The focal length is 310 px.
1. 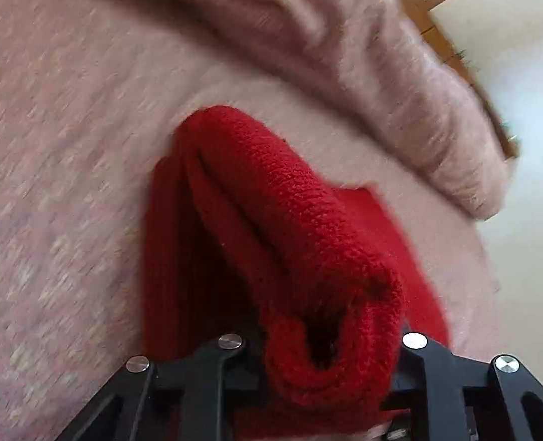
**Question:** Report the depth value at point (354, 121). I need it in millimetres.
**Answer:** 477

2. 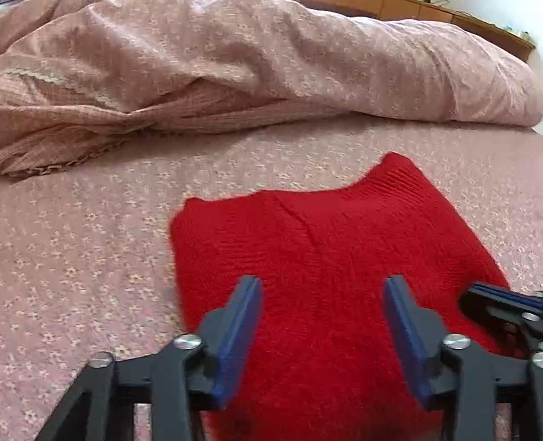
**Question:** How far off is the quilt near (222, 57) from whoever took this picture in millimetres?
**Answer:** 337

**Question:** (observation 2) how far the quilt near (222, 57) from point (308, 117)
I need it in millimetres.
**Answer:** 160

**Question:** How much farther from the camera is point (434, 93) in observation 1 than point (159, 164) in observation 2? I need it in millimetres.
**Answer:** 68

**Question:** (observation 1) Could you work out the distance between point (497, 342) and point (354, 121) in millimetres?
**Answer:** 676

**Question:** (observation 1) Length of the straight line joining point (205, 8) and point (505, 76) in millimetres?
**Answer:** 2702

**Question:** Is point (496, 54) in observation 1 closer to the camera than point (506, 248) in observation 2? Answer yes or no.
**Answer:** No.

